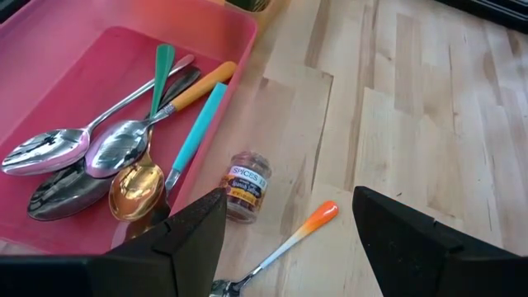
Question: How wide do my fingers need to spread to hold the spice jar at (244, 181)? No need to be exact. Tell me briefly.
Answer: Roughly 37 mm.

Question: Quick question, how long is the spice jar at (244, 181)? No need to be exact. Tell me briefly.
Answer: close to 61 mm

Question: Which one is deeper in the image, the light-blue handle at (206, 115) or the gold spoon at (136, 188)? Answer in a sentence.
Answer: The light-blue handle is farther.

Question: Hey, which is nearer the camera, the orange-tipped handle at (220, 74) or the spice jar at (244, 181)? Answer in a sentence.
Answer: The spice jar is the nearer one.

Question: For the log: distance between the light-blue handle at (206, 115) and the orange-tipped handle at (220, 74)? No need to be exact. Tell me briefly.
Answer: Roughly 60 mm.

